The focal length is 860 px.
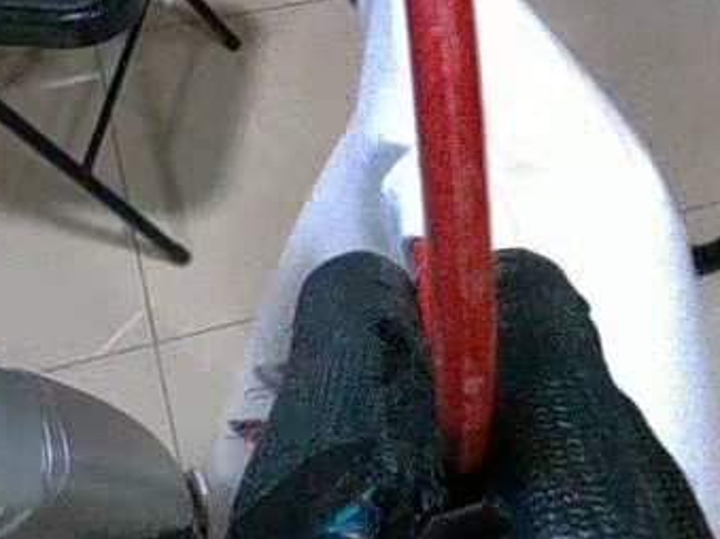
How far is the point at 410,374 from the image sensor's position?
0.071 m

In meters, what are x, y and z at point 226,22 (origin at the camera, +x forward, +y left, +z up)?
(1.389, 0.219, 0.408)

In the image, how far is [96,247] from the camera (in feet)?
3.744

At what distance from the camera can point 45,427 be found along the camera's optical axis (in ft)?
1.453

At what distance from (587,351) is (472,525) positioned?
19 millimetres

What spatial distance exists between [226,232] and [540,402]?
110.3cm

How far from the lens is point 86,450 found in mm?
471

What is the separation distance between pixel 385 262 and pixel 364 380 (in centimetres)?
2.2

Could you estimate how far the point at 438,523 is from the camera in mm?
64

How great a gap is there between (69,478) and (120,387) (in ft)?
1.952

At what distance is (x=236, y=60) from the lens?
1338mm

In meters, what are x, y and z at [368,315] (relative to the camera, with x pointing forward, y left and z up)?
(0.077, -0.001, -0.004)

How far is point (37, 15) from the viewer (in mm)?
826

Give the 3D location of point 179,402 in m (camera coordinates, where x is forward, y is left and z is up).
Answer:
(1.021, 0.211, -0.154)

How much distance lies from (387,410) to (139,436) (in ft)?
1.670

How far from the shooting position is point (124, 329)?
1073 mm

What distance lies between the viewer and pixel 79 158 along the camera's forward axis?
4.061ft
